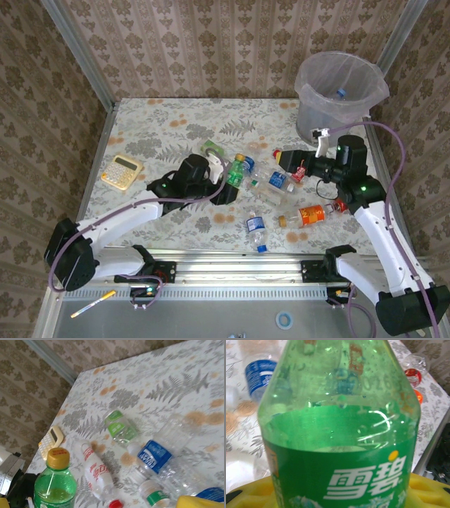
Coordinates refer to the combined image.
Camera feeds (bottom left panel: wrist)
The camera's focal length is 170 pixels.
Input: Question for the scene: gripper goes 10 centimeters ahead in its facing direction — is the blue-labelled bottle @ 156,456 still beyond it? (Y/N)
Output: Y
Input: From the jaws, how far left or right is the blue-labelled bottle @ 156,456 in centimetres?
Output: Right by 12.7 centimeters
